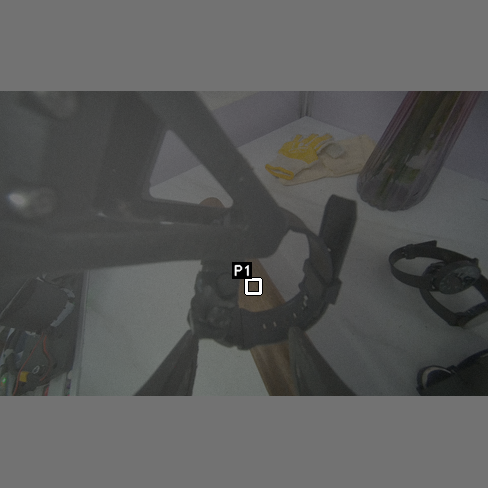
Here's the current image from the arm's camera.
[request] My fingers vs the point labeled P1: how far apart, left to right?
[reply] Estimate: 1.2 centimeters to the right.
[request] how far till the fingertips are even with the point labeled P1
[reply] Approximately 7.3 centimeters.
